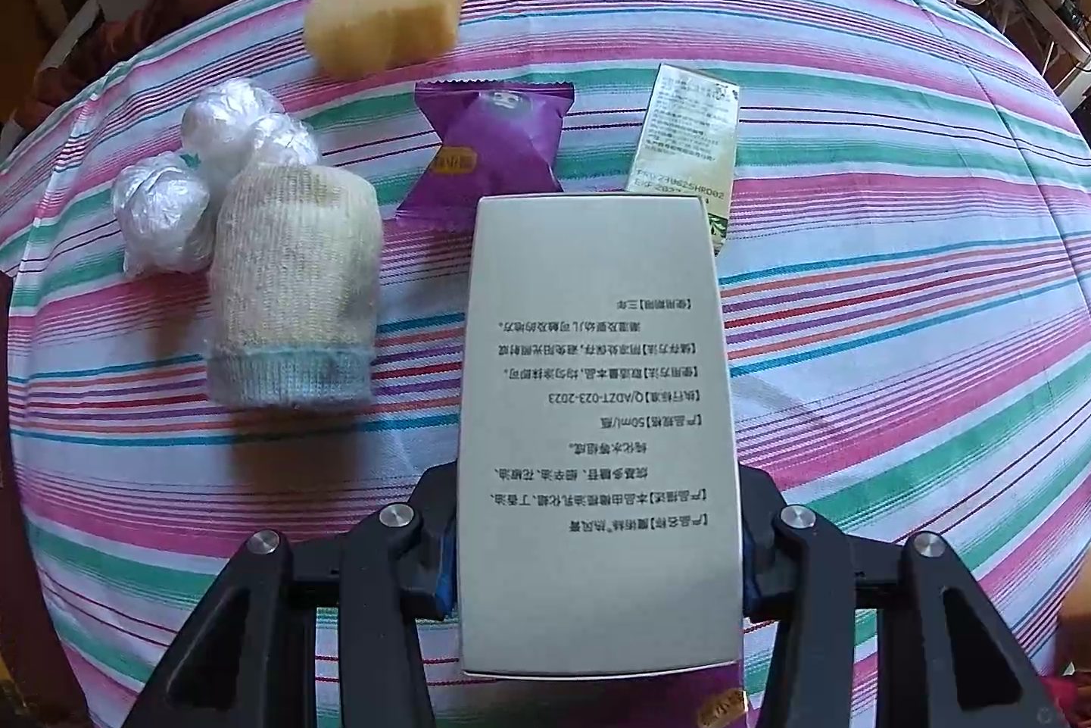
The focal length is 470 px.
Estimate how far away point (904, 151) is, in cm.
18.6
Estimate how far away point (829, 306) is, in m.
0.150
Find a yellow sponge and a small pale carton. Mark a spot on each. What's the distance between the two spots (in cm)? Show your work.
Yellow sponge: pixel (385, 15), depth ≈ 14.7 cm
Small pale carton: pixel (686, 138), depth ≈ 13.4 cm
Difference across the image ≈ 13.0 cm
Depth difference = 14.7 − 13.4 = 1.3 cm
Straight-line distance = √(difference across the image² + depth difference²) = √(13.0² + 1.3²) = 13.1 cm
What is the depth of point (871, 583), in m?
0.062
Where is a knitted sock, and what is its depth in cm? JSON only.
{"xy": [296, 289], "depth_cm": 9.7}
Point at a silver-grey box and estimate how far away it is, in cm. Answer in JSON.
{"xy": [598, 426], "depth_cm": 8.3}
